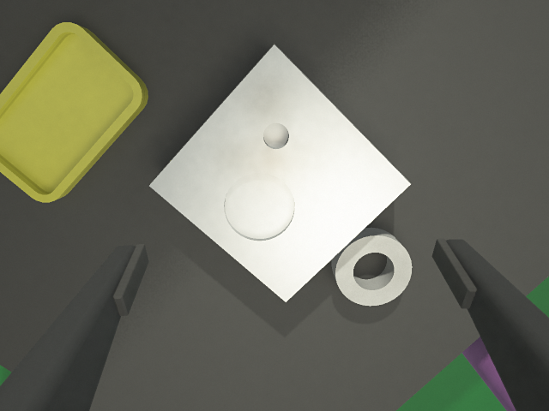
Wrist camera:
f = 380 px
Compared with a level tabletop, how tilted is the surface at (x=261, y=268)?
0°

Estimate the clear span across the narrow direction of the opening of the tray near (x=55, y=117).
2.4 inches

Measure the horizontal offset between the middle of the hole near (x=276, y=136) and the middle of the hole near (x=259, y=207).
2.0 inches

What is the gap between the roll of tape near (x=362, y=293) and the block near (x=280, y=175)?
0.3 inches

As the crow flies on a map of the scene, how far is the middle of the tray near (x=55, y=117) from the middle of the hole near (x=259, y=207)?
6.1 inches

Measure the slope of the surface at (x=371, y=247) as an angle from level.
0°

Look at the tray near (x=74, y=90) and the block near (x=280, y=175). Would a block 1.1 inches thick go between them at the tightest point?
Yes

